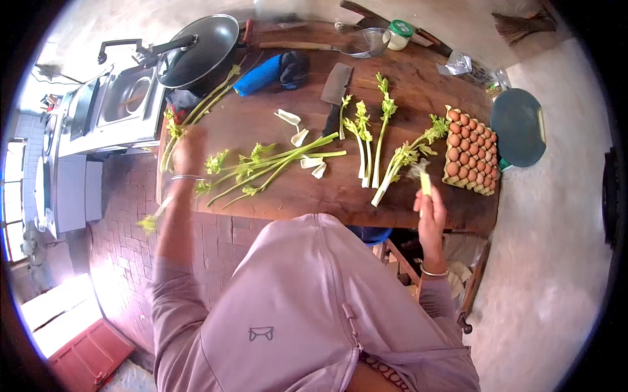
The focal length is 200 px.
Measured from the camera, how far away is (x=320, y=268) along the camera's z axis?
270mm

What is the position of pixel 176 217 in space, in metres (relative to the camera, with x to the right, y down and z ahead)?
(-0.216, 0.030, 0.270)

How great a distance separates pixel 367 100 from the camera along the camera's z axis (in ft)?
1.87

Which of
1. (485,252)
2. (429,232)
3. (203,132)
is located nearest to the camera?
(429,232)

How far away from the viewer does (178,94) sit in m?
0.54

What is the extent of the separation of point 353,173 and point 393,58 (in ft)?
1.58

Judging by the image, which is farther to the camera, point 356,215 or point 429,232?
point 356,215

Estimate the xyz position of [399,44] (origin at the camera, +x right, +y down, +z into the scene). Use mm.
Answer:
(327, -577, 529)

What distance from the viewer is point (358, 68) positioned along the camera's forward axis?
586mm

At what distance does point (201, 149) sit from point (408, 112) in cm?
70.7

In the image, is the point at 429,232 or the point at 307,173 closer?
the point at 429,232

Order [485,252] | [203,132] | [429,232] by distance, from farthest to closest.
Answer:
[485,252] > [203,132] > [429,232]

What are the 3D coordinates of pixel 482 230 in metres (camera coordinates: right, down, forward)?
(0.774, 0.143, 0.658)

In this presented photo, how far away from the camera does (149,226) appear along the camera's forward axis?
1.397 ft

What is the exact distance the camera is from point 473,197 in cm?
63.6

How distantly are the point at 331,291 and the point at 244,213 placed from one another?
431 mm

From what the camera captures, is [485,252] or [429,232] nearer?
[429,232]

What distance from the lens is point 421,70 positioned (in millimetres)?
588

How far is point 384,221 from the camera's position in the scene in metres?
0.60

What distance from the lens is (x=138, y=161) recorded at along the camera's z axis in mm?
1278

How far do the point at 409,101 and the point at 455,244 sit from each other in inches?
23.34

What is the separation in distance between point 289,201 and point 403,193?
357 mm

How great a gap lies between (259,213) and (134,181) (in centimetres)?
162.4
